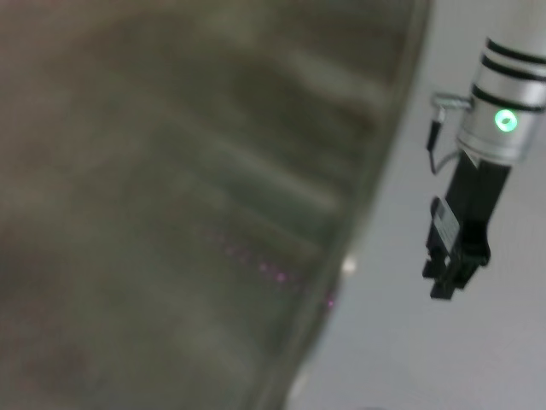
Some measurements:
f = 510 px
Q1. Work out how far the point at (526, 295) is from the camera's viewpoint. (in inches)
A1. 24 inches

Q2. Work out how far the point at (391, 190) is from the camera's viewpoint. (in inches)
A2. 25 inches

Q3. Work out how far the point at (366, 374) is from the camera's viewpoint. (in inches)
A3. 22 inches

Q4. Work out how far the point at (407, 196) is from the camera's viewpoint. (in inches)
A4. 25 inches

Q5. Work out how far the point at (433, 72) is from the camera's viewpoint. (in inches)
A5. 26 inches

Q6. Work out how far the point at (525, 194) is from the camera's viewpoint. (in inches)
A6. 25 inches

